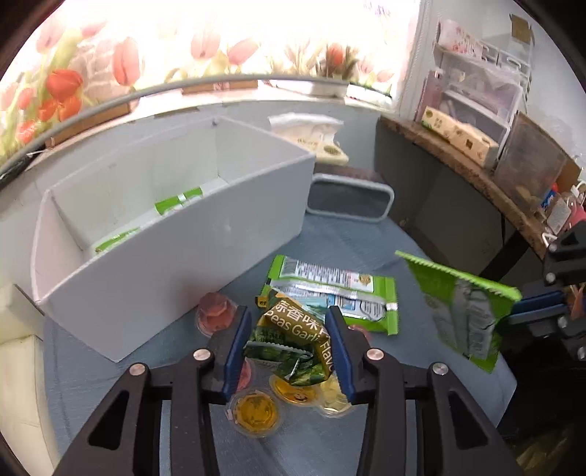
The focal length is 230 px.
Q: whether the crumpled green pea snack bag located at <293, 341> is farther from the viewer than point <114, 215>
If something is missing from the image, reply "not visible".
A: No.
